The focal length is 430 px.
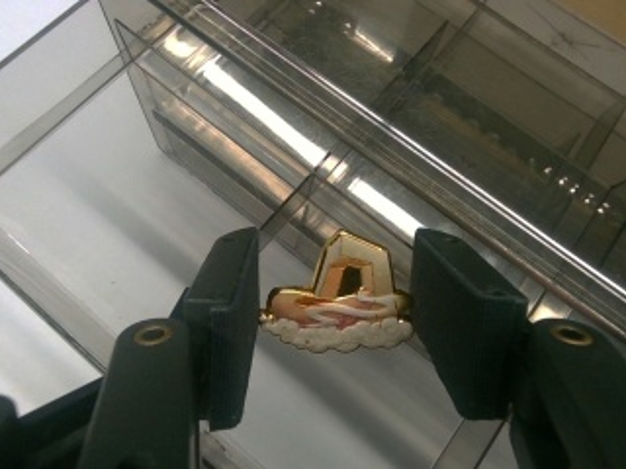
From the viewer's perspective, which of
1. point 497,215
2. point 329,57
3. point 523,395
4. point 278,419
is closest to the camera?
point 523,395

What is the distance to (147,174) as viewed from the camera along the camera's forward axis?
19.4 centimetres

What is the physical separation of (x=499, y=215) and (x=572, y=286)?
0.02 m

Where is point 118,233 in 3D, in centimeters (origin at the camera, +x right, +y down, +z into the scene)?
(-8.6, 0.0, 18.4)

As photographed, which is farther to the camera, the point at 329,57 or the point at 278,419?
the point at 329,57

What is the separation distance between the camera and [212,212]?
0.632 feet

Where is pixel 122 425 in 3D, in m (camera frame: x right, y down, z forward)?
(-0.022, 0.022, 0.049)

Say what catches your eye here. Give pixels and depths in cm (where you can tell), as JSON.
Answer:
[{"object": "divider", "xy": [298, 208]}, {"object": "small gold brooch", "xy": [341, 294], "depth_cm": 9.5}]

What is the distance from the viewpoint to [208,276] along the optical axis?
79 millimetres

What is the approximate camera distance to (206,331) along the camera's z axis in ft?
0.23

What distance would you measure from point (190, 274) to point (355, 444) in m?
0.10

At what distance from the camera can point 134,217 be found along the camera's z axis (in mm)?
187

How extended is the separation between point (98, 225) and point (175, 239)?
3.4 cm

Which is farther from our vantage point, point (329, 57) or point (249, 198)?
point (329, 57)

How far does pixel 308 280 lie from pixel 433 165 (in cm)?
10.1

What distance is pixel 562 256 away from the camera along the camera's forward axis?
9.3 centimetres

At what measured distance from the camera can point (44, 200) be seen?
0.18 meters

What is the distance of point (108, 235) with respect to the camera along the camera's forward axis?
0.601 ft
